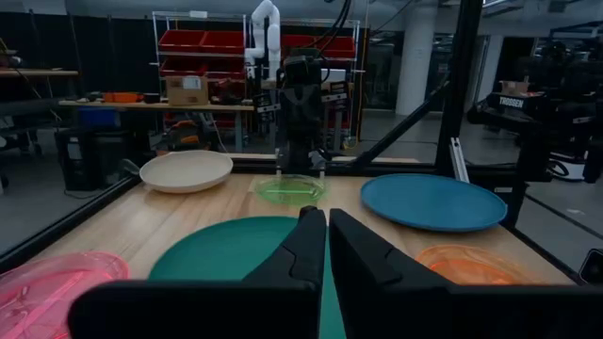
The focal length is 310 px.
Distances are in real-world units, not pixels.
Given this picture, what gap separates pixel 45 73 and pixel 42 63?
0.795 meters

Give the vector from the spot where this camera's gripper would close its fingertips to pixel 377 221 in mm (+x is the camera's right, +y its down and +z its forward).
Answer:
(117, 66, 420)

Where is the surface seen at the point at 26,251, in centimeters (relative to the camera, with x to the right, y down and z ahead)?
(-37.5, 10.7, 40.8)

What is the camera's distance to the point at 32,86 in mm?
3363

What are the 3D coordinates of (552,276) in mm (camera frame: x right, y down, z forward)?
(332, 138, 403)

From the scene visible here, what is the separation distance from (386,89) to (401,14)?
3.750 ft

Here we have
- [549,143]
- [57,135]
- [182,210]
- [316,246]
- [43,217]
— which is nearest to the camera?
[316,246]

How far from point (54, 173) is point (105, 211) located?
380.1cm

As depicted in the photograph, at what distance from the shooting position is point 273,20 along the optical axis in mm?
2509

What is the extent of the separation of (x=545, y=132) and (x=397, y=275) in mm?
866

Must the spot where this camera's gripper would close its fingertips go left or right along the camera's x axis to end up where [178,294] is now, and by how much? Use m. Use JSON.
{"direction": "left", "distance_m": 0.025}

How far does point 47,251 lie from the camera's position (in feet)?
1.386

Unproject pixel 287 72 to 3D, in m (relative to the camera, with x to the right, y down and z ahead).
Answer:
(-0.031, -0.194, 0.592)

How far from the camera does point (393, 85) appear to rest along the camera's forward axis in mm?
4962

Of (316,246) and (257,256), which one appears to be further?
(257,256)

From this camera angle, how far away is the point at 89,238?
17.94 inches

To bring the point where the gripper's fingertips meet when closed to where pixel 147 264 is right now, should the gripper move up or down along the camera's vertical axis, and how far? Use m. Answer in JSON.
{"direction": "down", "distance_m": 0.100}

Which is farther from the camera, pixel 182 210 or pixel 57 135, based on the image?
pixel 57 135

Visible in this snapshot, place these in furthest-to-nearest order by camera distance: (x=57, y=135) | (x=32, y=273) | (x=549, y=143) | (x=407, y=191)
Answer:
(x=57, y=135) > (x=549, y=143) > (x=407, y=191) > (x=32, y=273)

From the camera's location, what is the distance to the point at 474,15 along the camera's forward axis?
2.195 feet

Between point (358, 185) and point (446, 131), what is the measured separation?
261 millimetres

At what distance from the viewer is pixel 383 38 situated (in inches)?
188.09

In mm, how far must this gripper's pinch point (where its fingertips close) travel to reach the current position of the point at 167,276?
330

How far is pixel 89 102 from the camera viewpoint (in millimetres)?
2934

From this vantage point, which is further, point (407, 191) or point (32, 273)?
point (407, 191)

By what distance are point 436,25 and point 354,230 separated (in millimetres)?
5599

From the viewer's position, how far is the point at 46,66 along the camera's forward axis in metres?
3.811
